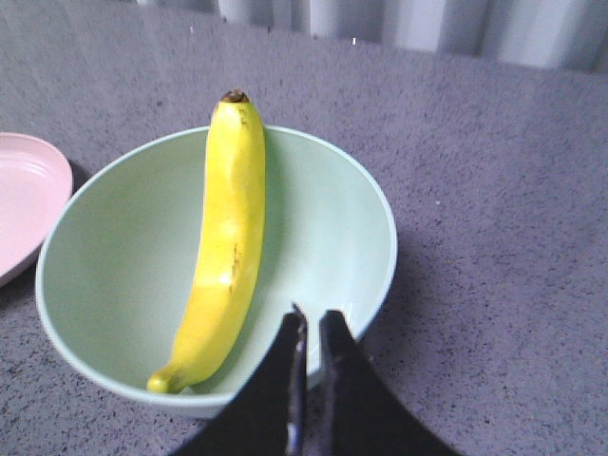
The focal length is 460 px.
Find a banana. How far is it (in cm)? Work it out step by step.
Pixel: (226, 270)
Edge pixels: (188, 385), (256, 109)
Size in pixels = √((256 - 188)² + (385 - 109)²) = 284 px
Real size ≈ 17.3 cm
Depth = focal length · real size / size in pixels = 460 · 17.3 / 284 = 28.0 cm
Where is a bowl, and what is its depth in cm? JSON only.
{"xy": [115, 273], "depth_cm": 30.2}
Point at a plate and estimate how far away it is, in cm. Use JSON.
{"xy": [34, 170], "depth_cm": 43.1}
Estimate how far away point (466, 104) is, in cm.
49.7
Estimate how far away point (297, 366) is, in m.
0.087
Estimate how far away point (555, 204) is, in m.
0.397
